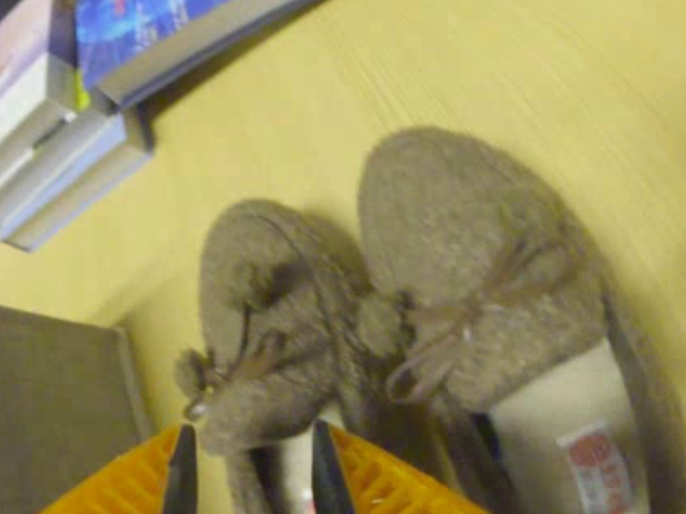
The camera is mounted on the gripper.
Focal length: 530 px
Pixel x=636, y=195 is how far from the camera (centimetres)?
22.8cm
Looking at this photo, is pixel x=375, y=320 farther from the camera than pixel x=641, y=216? (yes/no)
no
Compute the depth of pixel x=331, y=325 in camera coordinates. [centimetres]
19.9cm
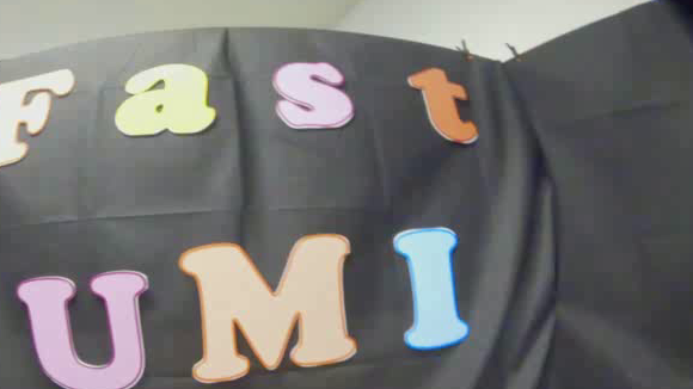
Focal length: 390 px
Pixel x=419, y=124 is how far from the camera (centimetres)?
106.4cm
Looking at this photo, is pixel x=99, y=303 farther from the camera than pixel x=167, y=177? (yes/no)
no
Compute the depth of pixel x=399, y=313 in camera coordinates. [centimetres]
88.0cm
